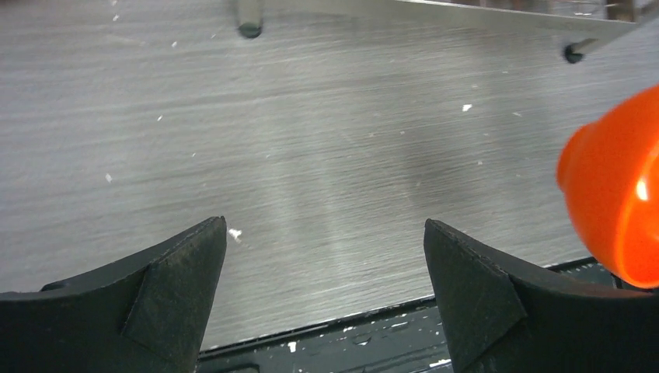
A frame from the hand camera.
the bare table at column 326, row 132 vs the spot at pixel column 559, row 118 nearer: the bare table at column 326, row 132
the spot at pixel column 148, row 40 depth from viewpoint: 31.2 centimetres
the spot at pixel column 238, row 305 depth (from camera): 31.0 centimetres
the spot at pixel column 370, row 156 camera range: 34.4 centimetres
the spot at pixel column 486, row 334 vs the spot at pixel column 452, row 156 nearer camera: the spot at pixel column 486, row 334
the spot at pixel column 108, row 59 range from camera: 30.4 centimetres
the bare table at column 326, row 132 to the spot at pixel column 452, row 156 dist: 14.0 centimetres
